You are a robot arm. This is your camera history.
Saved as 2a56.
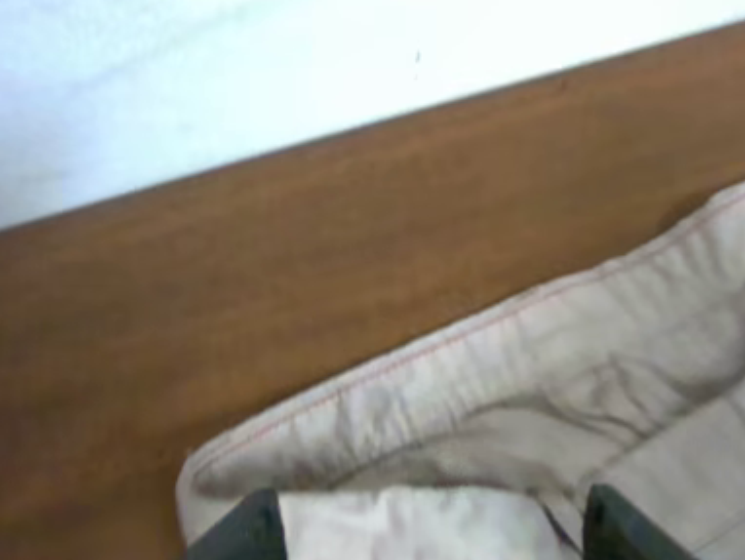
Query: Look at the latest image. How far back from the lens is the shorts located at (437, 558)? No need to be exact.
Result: ~24 cm
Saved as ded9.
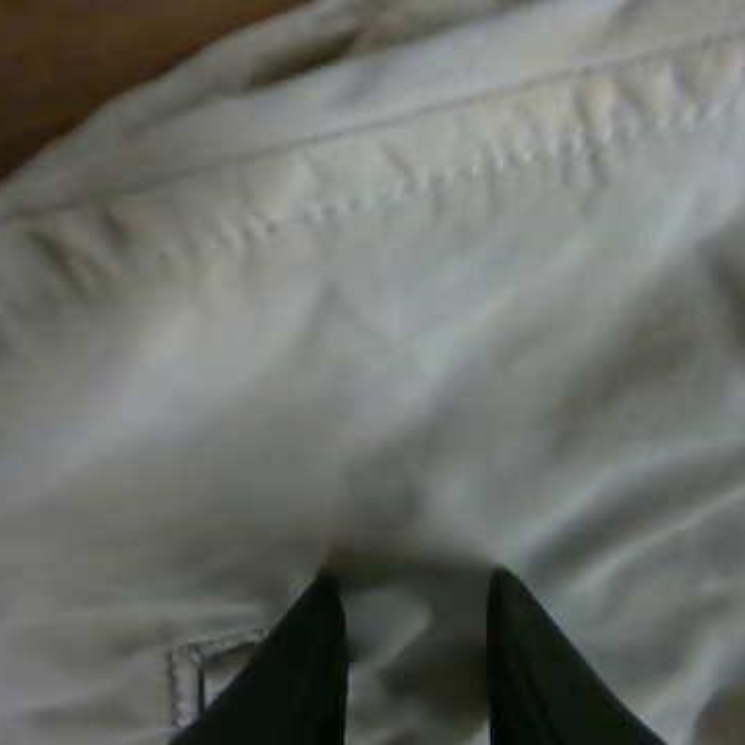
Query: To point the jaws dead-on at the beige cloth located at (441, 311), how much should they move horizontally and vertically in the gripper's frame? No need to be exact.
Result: 0 cm right, 4 cm up
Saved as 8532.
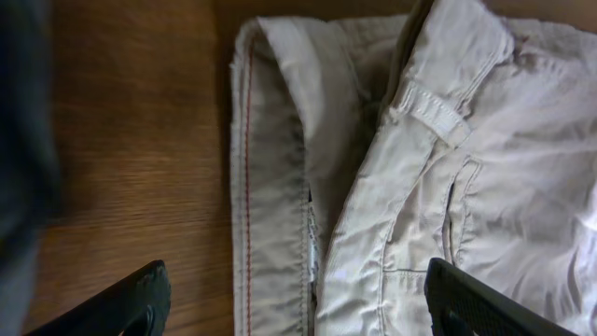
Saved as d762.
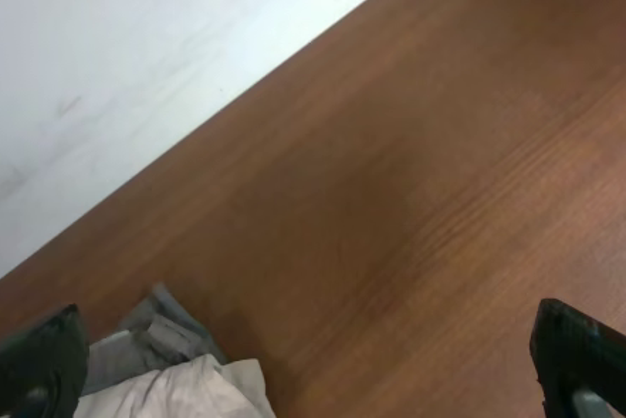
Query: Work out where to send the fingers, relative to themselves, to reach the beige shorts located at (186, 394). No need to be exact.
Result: 13 cm left, 35 cm down, 25 cm forward
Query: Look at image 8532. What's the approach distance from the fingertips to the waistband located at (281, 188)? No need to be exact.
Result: ~6 cm
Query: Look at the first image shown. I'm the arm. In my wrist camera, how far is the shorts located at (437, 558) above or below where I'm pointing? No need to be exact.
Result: 12 cm down
